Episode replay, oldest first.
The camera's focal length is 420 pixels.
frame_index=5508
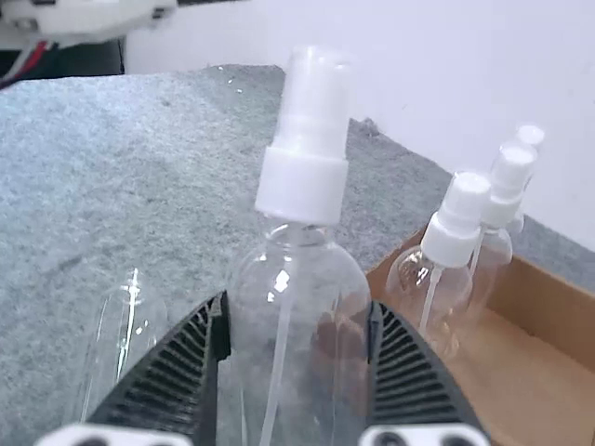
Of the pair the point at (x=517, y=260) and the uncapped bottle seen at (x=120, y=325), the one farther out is the point at (x=517, y=260).
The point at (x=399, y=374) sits 9.5cm from the camera.
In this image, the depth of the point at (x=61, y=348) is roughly 23.8cm.
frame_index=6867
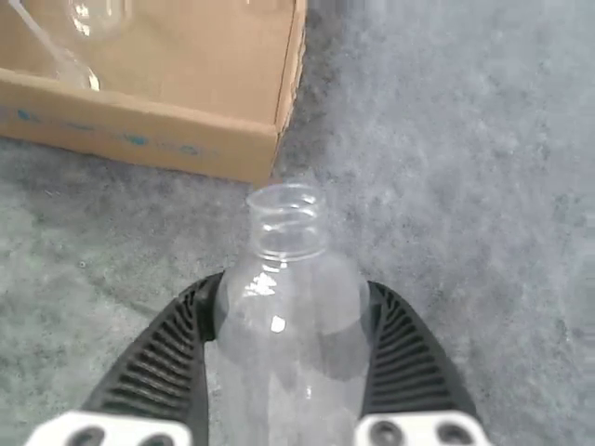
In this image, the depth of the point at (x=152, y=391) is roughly 8.6cm.
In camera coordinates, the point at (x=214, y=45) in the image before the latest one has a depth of 79.9cm.
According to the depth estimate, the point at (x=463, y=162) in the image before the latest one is 50.3cm from the camera.
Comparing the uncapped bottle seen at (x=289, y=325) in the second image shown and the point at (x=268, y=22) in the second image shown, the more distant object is the point at (x=268, y=22) in the second image shown.
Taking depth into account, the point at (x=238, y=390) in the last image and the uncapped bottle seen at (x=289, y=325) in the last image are 2.5cm apart.
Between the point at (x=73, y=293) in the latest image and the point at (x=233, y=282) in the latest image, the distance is 11.3cm.
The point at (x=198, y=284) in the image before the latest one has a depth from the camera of 29.5cm.
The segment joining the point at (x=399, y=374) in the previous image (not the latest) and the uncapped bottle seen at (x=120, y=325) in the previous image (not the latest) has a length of 21.2cm.
